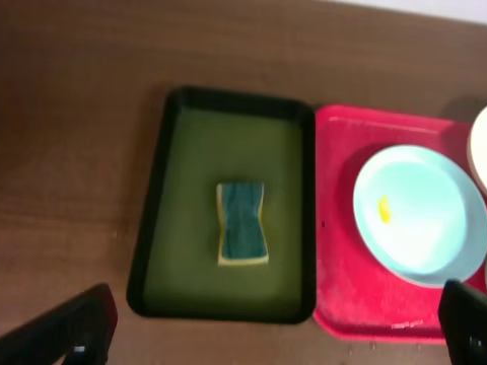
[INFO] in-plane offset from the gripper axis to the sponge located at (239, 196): left by 1.8 in; down by 4.3 in
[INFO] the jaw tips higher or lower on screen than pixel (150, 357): higher
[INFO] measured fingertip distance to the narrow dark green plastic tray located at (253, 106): 14.6 in
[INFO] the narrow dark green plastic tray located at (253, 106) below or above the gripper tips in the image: above
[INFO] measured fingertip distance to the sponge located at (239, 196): 11.4 in
